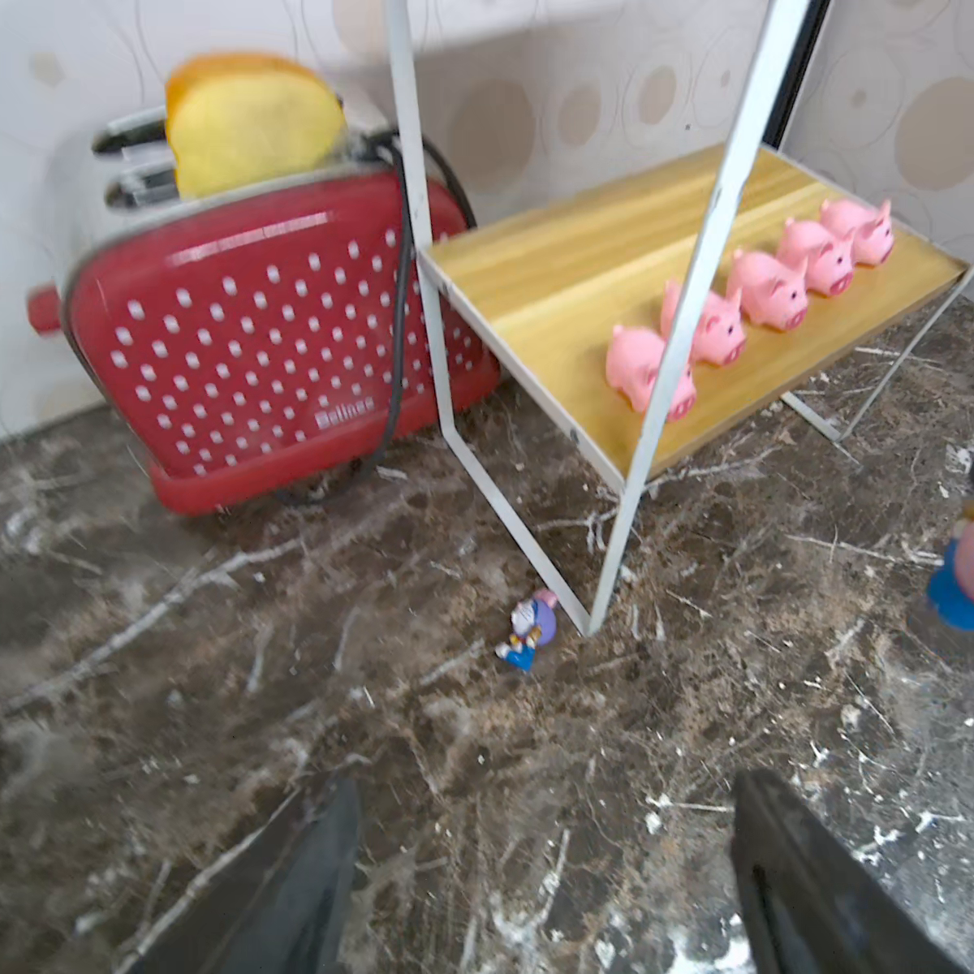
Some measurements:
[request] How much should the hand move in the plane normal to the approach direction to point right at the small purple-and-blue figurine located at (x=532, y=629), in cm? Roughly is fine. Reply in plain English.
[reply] Aligning the claw with the small purple-and-blue figurine located at (x=532, y=629) in the end effector's frame takes 1 cm to the left and 14 cm down.
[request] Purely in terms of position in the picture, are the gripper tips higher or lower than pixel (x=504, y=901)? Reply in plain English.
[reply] The gripper tips are higher in the picture.
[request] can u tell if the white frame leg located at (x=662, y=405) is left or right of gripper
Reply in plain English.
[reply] To grasp the white frame leg located at (x=662, y=405), the jaws have to slide right.
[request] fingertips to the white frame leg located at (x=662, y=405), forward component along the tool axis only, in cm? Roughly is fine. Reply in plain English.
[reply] Looking down the gripper's axis, the fingertips are behind the white frame leg located at (x=662, y=405) by 13 cm.
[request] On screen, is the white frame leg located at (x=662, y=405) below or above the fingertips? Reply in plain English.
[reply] In the camera image, the white frame leg located at (x=662, y=405) is above the fingertips.
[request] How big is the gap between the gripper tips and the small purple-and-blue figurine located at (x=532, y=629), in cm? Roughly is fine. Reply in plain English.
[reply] Measured at the fingertips, my distance to the small purple-and-blue figurine located at (x=532, y=629) is 25 cm.
